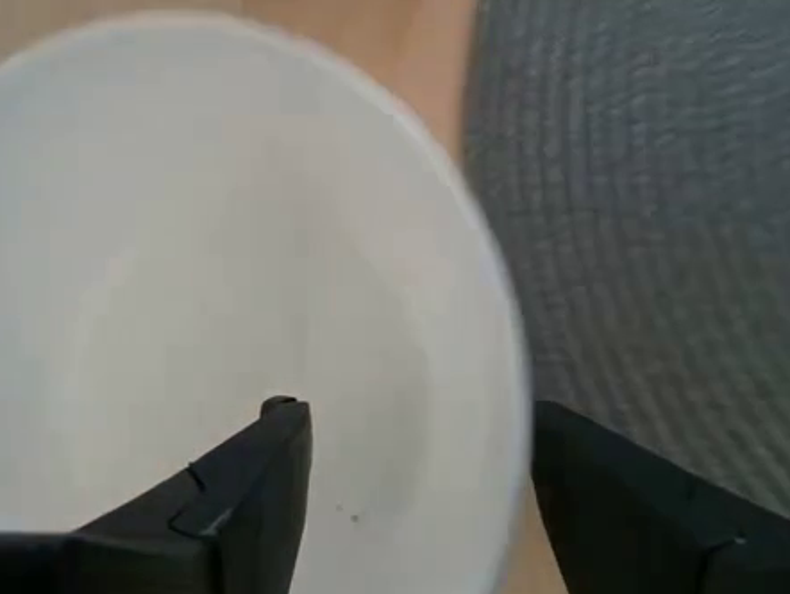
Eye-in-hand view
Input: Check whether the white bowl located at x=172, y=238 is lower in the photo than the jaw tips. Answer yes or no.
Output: No.
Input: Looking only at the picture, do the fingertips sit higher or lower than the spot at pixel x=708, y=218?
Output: Lower.
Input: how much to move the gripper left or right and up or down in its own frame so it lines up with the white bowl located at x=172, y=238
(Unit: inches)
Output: 2.6 in left, 0.9 in up.
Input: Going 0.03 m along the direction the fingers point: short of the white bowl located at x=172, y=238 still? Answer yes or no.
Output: Yes.
